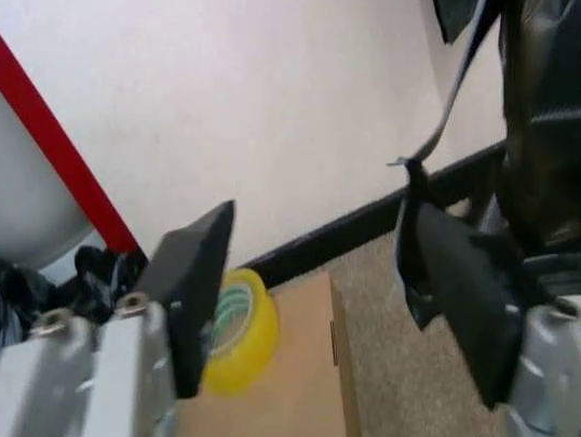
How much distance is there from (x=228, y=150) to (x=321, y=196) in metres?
0.14

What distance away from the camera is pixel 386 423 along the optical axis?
1.239 ft

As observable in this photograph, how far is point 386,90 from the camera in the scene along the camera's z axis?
45.5 centimetres

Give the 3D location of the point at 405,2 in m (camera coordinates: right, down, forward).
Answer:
(0.136, -0.189, 0.410)

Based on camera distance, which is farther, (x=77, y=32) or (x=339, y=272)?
(x=339, y=272)

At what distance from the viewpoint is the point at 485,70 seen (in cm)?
44.4

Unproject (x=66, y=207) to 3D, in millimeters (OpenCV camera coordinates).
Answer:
(-507, -19, 796)

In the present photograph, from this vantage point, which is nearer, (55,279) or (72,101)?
(72,101)

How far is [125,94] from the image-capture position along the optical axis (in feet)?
1.50

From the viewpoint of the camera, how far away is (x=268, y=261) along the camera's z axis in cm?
57.5

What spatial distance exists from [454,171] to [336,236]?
0.19 meters

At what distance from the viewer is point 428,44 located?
16.98 inches

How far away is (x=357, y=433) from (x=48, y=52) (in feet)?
1.64

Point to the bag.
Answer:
(569, 104)

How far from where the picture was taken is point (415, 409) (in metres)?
0.38

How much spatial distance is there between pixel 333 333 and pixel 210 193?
0.791ft

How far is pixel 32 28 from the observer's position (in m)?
0.42

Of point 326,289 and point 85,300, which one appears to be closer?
point 326,289
